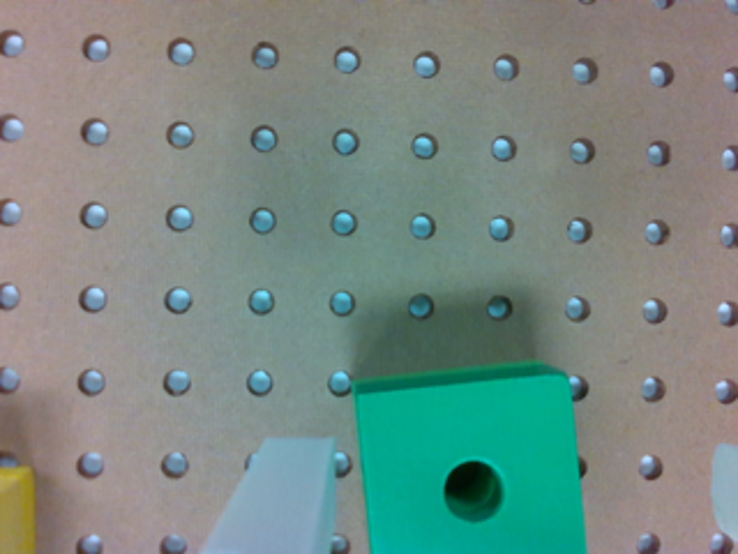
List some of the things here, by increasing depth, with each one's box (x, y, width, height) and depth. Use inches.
green block: [353, 362, 233, 192]; 7.7 in
yellow block: [0, 466, 35, 88]; 8.1 in

